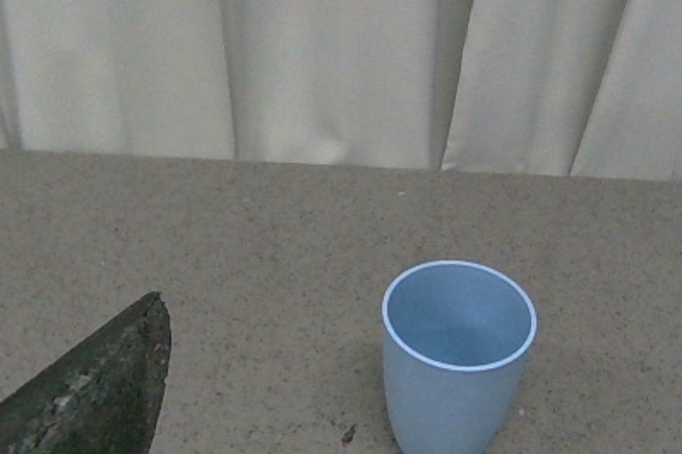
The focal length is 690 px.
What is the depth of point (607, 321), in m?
0.50
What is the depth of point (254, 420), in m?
0.41
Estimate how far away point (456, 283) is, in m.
0.39
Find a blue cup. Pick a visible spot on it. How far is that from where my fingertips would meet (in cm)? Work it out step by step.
Where the fingertips would meet: at (446, 337), depth ≈ 10.2 cm
Blue cup: at (458, 319), depth ≈ 39.9 cm
Forward = object depth - fingertip depth = 39.9 - 10.2 = 29.7 cm
Right of the fingertips ≈ 3.3 cm
Down from the fingertips ≈ 5.2 cm
Straight-line distance = sqrt(forward^2 + right^2 + down^2) = sqrt(29.7^2 + 3.3^2 + 5.2^2) = 30.3 cm
